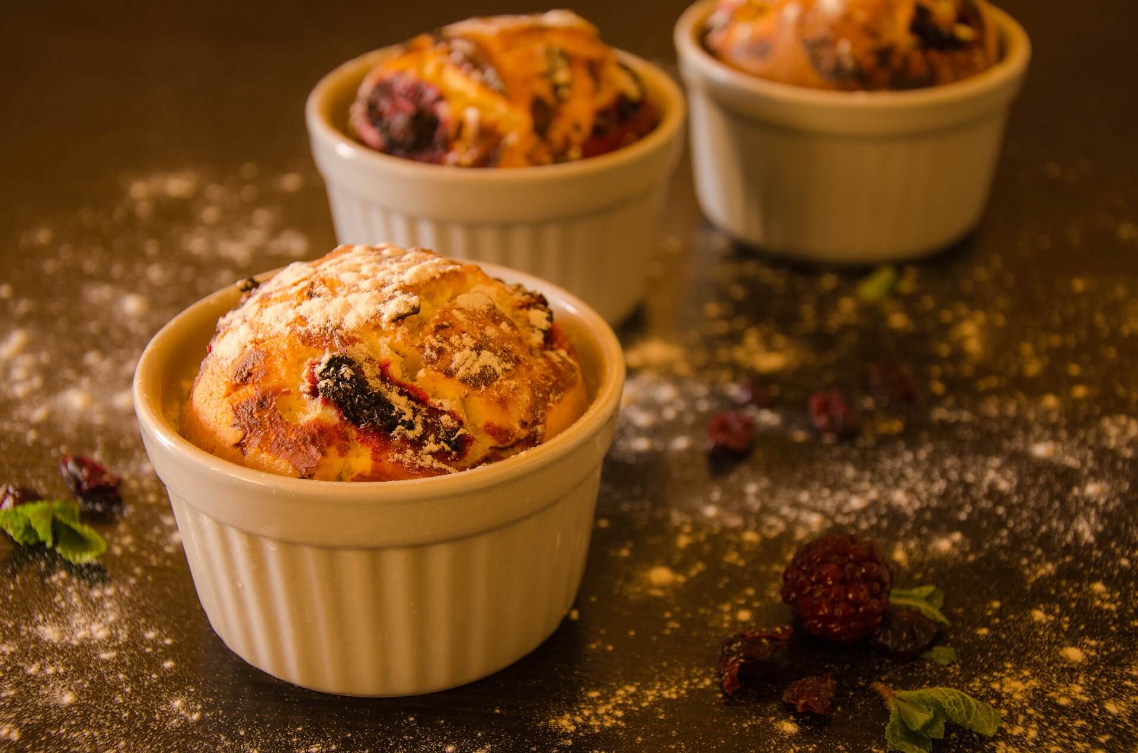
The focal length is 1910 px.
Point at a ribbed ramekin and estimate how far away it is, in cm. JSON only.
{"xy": [384, 537], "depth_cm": 33.4}
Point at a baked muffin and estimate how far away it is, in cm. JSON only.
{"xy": [383, 371], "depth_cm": 34.6}
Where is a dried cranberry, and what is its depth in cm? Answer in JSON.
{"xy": [754, 657], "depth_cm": 36.6}
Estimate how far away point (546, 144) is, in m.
0.458
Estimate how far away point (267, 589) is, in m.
0.345
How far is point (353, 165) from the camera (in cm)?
45.9
